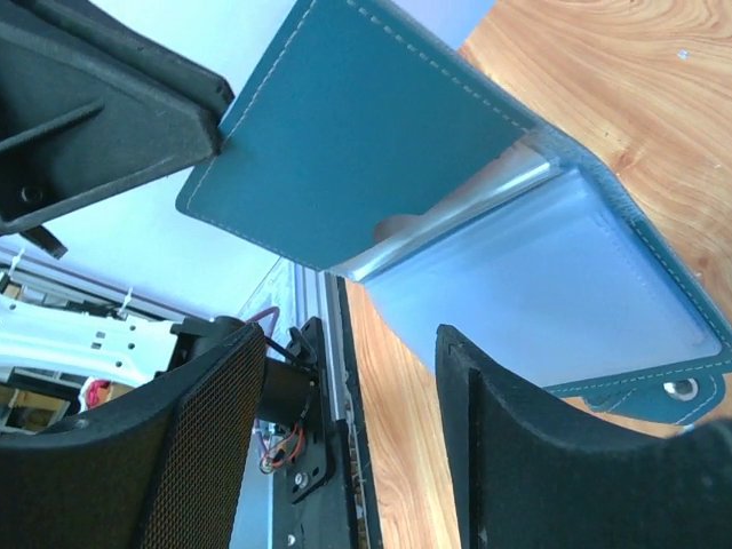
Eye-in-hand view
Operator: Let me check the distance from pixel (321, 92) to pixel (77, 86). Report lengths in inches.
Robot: 2.9 inches
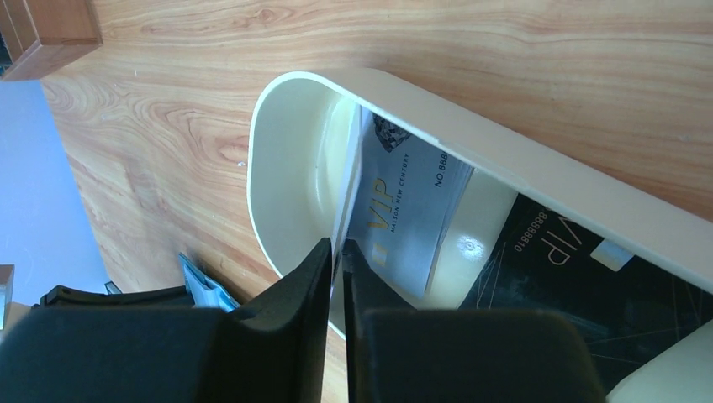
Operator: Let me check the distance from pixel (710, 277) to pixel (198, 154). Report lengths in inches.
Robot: 11.8 inches
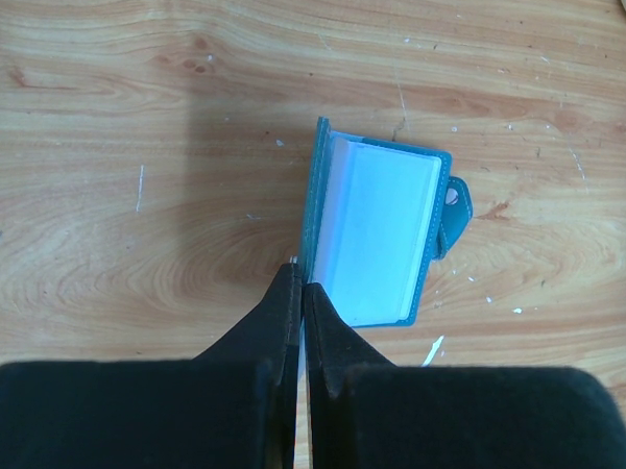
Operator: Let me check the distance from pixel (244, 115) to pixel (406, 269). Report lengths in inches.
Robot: 4.3 inches
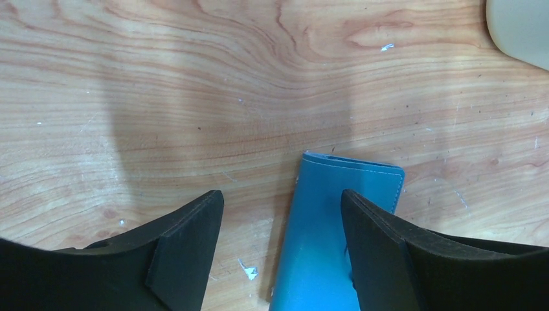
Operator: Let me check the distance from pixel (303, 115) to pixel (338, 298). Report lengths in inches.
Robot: 4.6 inches
